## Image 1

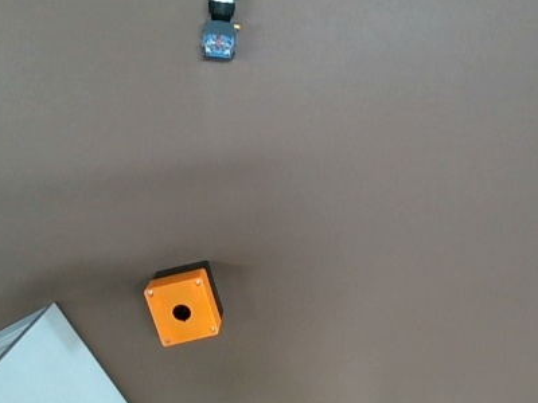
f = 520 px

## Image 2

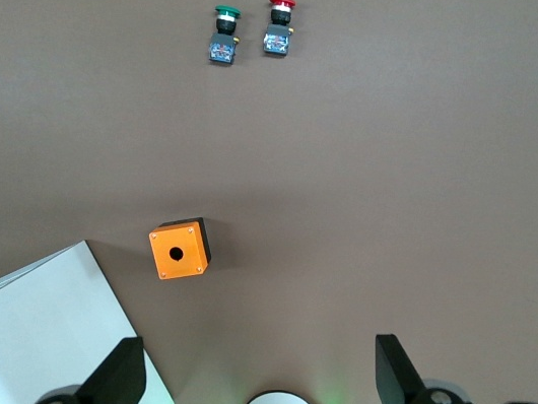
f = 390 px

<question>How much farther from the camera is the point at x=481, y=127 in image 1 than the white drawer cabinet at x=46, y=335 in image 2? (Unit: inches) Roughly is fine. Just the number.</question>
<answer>5</answer>
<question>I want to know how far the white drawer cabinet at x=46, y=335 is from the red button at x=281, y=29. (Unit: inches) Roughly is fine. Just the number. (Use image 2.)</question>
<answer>21</answer>
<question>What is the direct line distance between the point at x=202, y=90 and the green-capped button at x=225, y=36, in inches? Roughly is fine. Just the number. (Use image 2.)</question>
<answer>4</answer>
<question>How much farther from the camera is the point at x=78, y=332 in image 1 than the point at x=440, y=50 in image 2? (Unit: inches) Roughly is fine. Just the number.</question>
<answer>5</answer>
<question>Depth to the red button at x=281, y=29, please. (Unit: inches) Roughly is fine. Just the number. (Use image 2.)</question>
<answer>22</answer>
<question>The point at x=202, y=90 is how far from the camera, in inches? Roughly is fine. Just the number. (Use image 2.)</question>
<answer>25</answer>
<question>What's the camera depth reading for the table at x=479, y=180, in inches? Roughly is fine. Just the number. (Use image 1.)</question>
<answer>25</answer>
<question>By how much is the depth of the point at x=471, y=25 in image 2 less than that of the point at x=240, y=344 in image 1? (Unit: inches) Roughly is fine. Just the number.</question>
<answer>5</answer>
